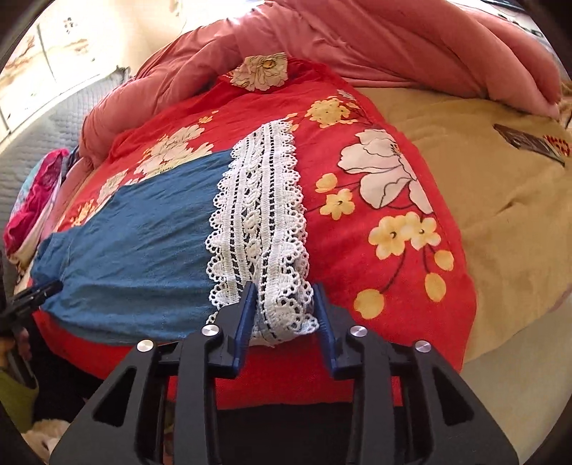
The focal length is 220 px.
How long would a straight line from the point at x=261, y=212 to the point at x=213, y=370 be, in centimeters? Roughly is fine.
10 centimeters
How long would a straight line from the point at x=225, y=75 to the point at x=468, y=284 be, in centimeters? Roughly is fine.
63 centimeters
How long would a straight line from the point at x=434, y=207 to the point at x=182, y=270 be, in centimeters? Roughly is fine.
18 centimeters
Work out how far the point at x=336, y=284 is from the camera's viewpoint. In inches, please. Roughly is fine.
4 inches
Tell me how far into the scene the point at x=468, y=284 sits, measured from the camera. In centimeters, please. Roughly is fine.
9 centimeters
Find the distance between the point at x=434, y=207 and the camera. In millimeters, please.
121 millimeters
